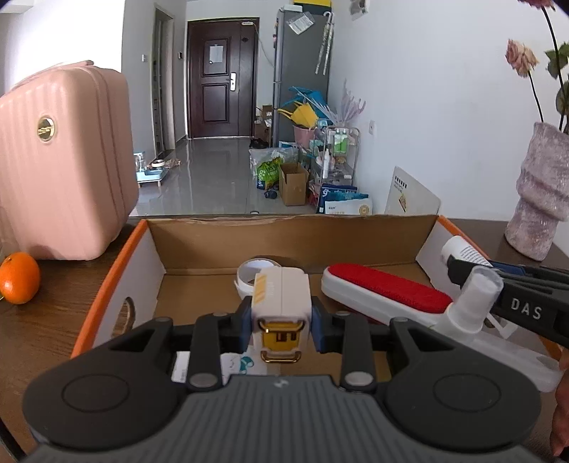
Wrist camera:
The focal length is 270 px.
**Question:** Seen from the camera, which is farther off, the pink ribbed hard-shell suitcase at (x=60, y=160) or point (x=271, y=190)?
**Answer:** Point (x=271, y=190)

**Question:** What's the depth to the open cardboard box at (x=284, y=234)? Round it.
**Answer:** 27 centimeters

**Question:** Depth check: which is nearer the camera, point (x=240, y=205) or point (x=496, y=227)?
**Answer:** Point (x=496, y=227)

